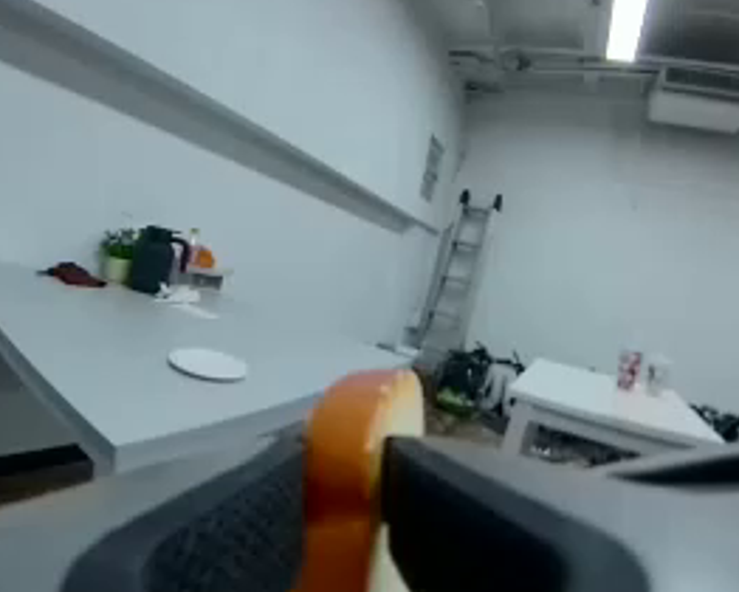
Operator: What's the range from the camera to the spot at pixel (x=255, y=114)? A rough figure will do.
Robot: Its depth is about 157 centimetres.
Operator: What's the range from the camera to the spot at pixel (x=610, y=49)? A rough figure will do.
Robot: Its depth is about 239 centimetres.
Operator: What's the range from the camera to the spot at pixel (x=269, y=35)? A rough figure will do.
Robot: Its depth is about 150 centimetres.
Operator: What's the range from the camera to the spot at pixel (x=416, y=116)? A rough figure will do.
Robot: Its depth is about 301 centimetres.
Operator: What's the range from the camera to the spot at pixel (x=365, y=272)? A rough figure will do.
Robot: Its depth is about 311 centimetres.
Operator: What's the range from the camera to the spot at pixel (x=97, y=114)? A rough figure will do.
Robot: Its depth is about 112 centimetres.
